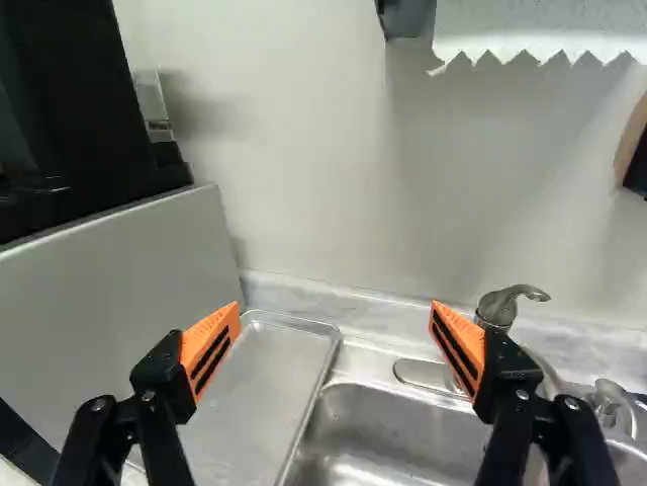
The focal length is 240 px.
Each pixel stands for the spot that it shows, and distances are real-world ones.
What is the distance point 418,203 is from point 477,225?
100 millimetres

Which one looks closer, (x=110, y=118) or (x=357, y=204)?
(x=110, y=118)

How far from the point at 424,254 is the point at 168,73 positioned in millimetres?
551

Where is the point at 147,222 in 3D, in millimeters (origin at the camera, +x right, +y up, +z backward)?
(-233, 38, -300)

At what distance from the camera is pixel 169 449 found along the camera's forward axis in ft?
0.27

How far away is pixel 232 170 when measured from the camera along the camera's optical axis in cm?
46.0

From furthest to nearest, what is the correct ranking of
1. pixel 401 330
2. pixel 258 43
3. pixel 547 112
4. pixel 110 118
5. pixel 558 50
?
1. pixel 401 330
2. pixel 258 43
3. pixel 547 112
4. pixel 110 118
5. pixel 558 50

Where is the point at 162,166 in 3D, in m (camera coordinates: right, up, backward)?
(-0.241, 0.122, -0.337)

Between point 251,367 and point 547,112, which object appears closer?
point 547,112

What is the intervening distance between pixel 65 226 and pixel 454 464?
2.072 ft

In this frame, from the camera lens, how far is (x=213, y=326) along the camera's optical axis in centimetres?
14.4

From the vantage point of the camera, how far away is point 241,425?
0.34 m

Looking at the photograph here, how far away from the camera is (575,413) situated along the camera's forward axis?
90mm

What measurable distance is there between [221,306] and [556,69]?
0.61m

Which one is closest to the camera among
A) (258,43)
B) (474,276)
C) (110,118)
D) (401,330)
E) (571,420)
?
(571,420)

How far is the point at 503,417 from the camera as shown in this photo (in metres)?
0.09

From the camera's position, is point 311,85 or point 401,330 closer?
point 311,85

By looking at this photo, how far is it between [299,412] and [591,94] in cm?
57.4

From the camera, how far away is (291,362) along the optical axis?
43.8cm

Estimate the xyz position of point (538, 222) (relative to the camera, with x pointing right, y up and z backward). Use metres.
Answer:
(0.311, 0.046, -0.352)

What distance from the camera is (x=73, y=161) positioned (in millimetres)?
236

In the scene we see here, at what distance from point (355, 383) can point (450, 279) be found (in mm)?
249

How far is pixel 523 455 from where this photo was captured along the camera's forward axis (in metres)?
0.08
